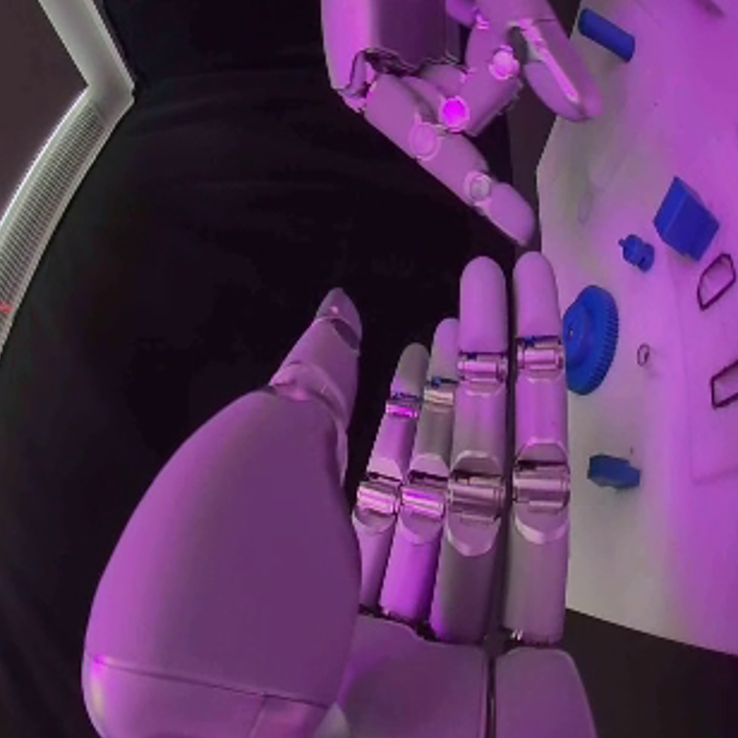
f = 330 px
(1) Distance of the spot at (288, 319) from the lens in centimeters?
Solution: 64.4
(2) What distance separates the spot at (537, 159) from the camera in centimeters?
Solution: 36.8
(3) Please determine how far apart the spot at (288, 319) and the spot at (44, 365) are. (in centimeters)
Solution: 75.4
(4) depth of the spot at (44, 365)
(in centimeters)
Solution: 63.0
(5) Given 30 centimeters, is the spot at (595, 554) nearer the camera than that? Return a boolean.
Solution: true
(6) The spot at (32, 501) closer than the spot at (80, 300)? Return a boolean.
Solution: true
